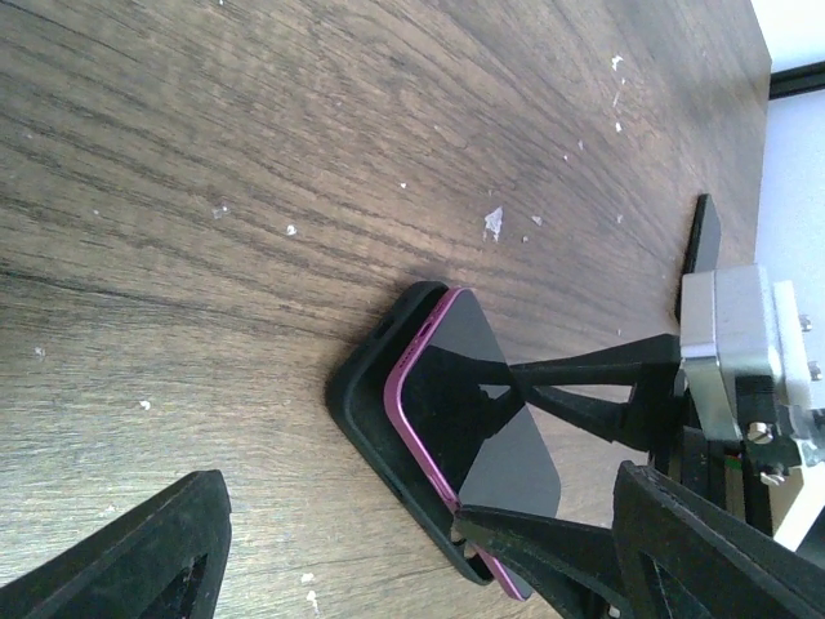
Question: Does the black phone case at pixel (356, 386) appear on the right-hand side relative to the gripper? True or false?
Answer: false

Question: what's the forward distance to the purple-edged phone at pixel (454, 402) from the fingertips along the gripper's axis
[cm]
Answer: roughly 10.5 centimeters

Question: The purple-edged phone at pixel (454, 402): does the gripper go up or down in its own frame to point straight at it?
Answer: down

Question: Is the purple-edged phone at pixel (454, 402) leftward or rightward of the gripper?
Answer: right

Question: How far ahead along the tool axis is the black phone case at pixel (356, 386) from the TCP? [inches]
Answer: roughly 3.3 inches

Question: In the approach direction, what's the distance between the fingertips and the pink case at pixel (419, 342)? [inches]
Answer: roughly 4.1 inches

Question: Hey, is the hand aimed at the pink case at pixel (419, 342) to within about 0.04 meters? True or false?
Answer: true

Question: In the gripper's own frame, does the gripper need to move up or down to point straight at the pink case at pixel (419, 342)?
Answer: down

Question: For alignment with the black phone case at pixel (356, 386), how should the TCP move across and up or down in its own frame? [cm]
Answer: 2.3 centimeters to the left and 2.9 centimeters down

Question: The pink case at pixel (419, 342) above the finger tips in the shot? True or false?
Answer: true

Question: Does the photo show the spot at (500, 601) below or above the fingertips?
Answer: below

